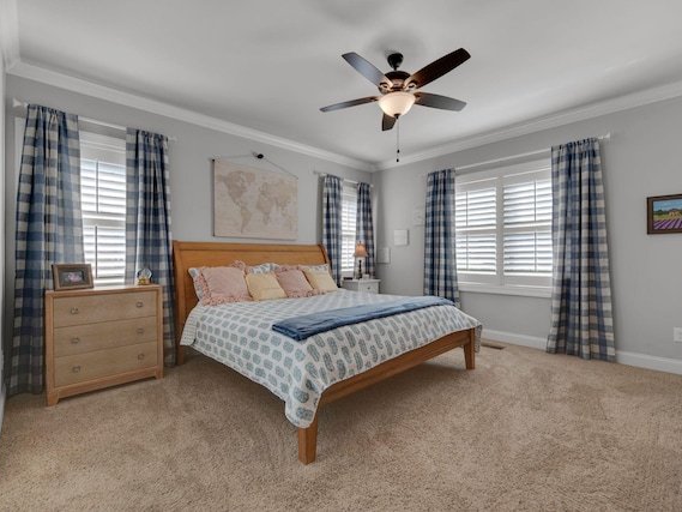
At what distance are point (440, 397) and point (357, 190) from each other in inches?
144

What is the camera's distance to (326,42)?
2495mm

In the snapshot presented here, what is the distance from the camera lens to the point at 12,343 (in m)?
2.80

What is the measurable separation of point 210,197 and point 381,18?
2.64 meters

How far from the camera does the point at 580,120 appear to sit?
3.56 meters

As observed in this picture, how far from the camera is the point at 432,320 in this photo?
284 centimetres

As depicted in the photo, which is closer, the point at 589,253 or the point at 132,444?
the point at 132,444

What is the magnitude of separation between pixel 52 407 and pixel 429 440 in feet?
8.72

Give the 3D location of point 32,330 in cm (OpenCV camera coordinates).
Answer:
(-241, 58, 280)

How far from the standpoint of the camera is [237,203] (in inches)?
164

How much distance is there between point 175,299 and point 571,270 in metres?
4.14

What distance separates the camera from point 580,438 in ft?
6.56

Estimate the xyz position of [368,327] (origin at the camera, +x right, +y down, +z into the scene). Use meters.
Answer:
(0.19, 0.49, 2.35)

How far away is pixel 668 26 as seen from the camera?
2.22 meters

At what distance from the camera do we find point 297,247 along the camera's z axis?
4668mm

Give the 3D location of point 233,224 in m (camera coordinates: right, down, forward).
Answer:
(-1.27, -0.37, 4.13)

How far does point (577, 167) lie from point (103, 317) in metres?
4.66

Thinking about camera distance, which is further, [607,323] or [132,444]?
[607,323]

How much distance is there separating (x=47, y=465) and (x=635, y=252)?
4.79 m

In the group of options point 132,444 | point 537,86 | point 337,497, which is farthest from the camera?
point 537,86

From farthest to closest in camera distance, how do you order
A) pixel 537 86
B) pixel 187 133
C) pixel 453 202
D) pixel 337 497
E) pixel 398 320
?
pixel 453 202 > pixel 187 133 > pixel 537 86 > pixel 398 320 > pixel 337 497

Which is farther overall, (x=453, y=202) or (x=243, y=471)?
(x=453, y=202)

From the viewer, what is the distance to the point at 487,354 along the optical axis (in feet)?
12.1
